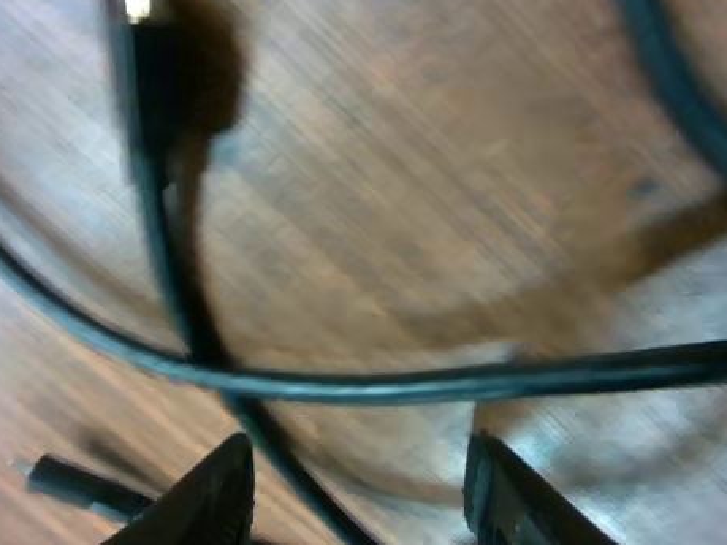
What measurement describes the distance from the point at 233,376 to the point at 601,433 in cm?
7.2

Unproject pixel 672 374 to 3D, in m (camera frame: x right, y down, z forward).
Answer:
(0.047, 0.015, 0.077)

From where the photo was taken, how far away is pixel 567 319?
0.266 ft

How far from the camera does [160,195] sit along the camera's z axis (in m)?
0.094

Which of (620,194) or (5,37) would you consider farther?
(5,37)

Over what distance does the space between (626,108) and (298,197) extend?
0.164 feet

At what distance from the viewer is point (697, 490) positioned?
0.290 ft

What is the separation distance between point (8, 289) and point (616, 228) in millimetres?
134

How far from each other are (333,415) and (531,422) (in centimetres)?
4.0

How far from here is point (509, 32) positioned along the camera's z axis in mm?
65

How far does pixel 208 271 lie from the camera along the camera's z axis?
101 mm

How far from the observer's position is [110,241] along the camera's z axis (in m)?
0.106

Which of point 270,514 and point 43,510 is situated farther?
point 43,510

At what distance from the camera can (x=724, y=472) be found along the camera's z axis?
85 mm

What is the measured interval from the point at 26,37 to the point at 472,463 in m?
0.110

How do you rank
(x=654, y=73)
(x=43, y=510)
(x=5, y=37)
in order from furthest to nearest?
1. (x=43, y=510)
2. (x=5, y=37)
3. (x=654, y=73)

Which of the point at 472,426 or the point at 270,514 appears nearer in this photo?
the point at 472,426

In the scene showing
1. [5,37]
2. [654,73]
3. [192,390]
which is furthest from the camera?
[192,390]

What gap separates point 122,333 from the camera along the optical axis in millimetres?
118

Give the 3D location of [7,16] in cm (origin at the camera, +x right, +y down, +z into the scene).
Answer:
(-6.1, -4.4, 8.7)

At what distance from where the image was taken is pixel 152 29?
7.7 centimetres

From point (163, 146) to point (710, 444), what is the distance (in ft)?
0.342

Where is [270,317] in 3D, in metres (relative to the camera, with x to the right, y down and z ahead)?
(-0.018, 0.009, 0.101)
